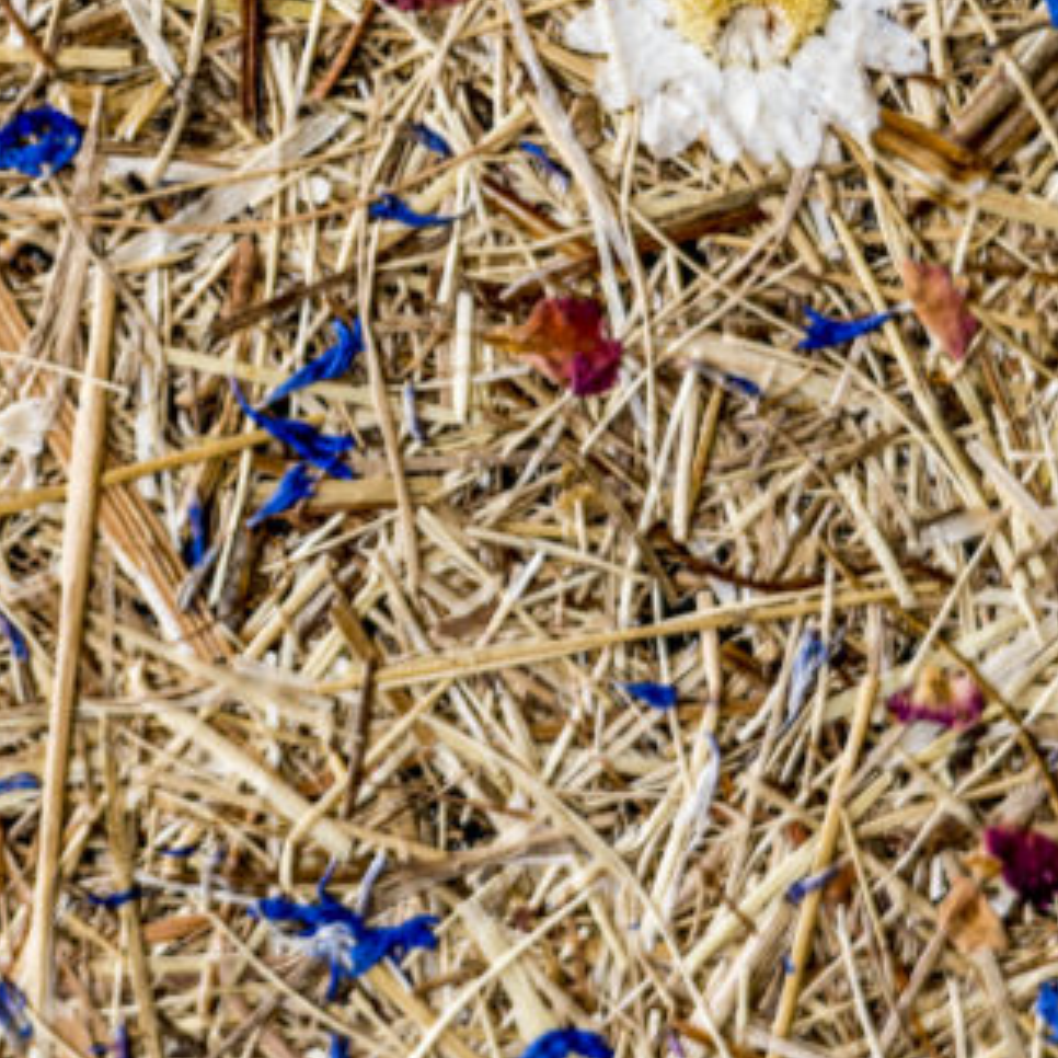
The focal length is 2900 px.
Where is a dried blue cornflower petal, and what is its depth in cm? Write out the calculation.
Pixel: (349, 934)
Edge pixels: (257, 911), (428, 951)
Span in the image = sqrt((428 - 257)**2 + (951 - 911)**2) = 176 px
Physical span ~ 1.5 cm
Depth = focal length * physical span / span in the image = 2900 * 1.5 / 176 = 24.7 cm
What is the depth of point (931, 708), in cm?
24.5
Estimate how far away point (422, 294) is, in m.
0.25
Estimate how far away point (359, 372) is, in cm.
24.7
